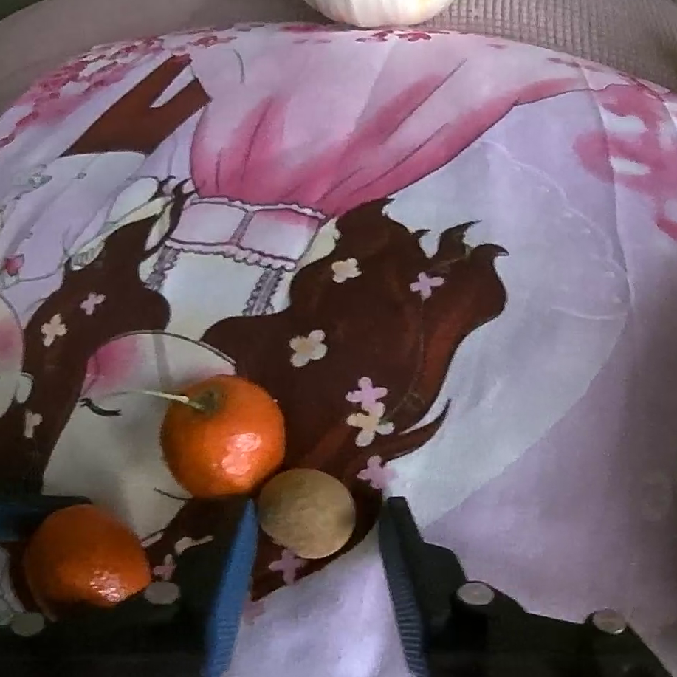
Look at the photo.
teleop here, will the small brown fruit seen at (306, 512) fit between the pads at 60 millimetres open? yes
i need the depth for the stem seen at (196, 404)
Tell me briefly. Seen from the camera, the stem seen at (196, 404) lies at a depth of 124 millimetres.
